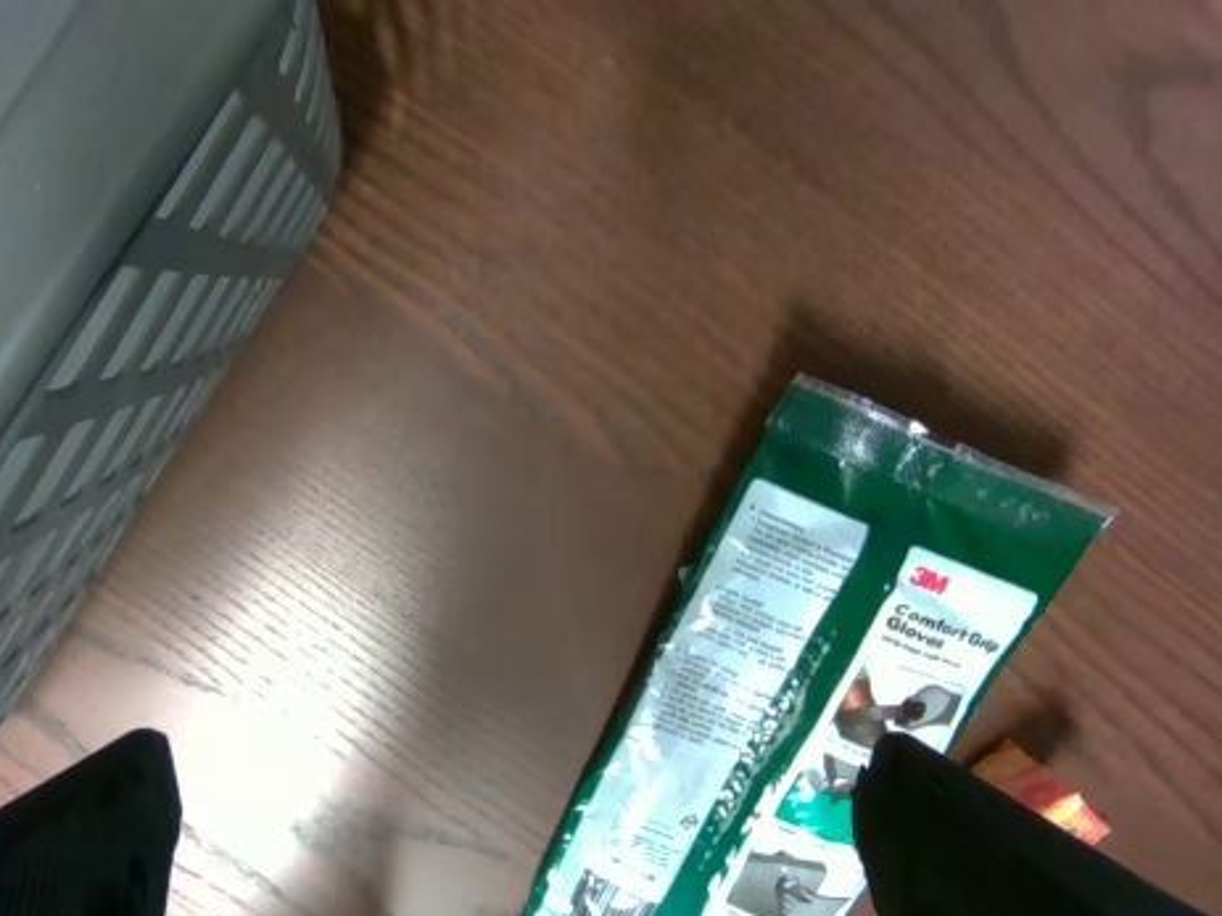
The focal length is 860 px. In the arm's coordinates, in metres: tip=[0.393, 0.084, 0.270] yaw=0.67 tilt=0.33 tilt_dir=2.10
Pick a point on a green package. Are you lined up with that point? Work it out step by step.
Green package: pixel (893, 550)
Going straight down, the gripper lands at: (478, 468)
Error right in the image ≈ 0.165 m
Error up in the image ≈ -0.026 m
Image right, in the arm's axes = (cos(yaw), sin(yaw)) = (cos(0.67), sin(0.67)) = (0.784, 0.621)
Image up, in the arm's axes = (-sin(yaw), cos(yaw)) = (-0.621, 0.784)
Move = error right * image right + error up * image up = 0.165 * (0.784, 0.621) + (-0.026) * (-0.621, 0.784) = (0.146, 0.082) m
New position = tip + move = (0.393, 0.084) + (0.146, 0.082) = (0.539, 0.166) m
Length of the move = sqrt(0.146^2 + 0.082^2) = 0.167 m
Lined up (within 0.02 m)? 0.167 >= 0.02, so no
